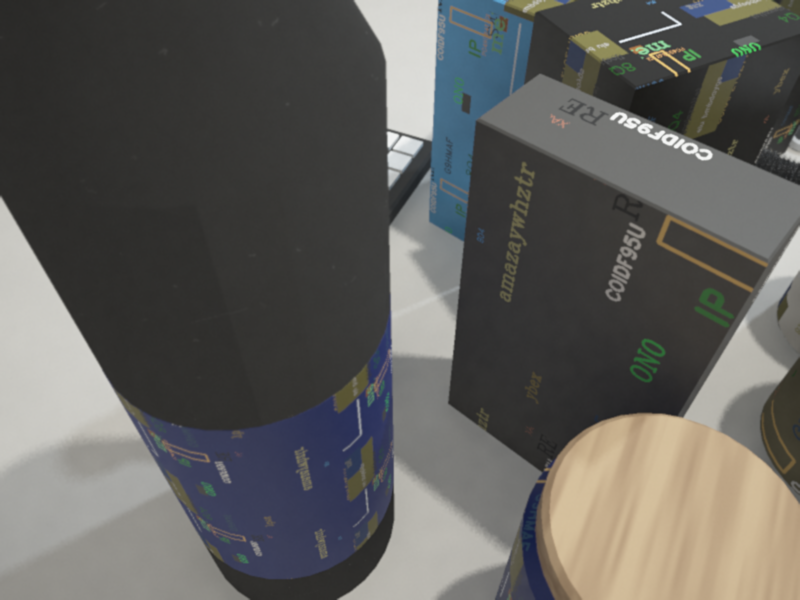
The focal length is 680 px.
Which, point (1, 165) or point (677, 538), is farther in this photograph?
point (677, 538)

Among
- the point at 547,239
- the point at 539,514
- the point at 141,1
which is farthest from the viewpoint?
the point at 547,239

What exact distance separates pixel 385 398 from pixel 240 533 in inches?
2.72

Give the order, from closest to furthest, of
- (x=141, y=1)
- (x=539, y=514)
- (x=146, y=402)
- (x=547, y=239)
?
1. (x=141, y=1)
2. (x=146, y=402)
3. (x=539, y=514)
4. (x=547, y=239)

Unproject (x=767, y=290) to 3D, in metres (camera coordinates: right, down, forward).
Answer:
(0.224, -0.006, 0.415)

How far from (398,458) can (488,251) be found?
0.430 feet

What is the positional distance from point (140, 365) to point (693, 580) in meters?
0.15

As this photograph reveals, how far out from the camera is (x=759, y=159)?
1.484ft

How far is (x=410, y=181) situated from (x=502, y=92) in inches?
4.95

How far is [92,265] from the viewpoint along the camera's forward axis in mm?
133

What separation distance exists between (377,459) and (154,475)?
0.15 metres

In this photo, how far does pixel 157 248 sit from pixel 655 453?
0.15 m

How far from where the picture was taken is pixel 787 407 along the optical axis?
12.59 inches

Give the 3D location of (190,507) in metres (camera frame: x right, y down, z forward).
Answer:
(-0.071, 0.071, 0.233)

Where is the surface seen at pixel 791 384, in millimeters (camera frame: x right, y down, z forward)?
(184, 40, 320)

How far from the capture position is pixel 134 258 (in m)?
0.13

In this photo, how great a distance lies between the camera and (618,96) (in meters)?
0.27

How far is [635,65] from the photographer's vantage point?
0.27 metres

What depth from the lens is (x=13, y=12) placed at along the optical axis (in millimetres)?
111

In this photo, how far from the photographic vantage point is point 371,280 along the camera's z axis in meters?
0.17

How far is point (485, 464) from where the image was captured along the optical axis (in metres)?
0.34

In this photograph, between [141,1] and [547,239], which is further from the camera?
[547,239]
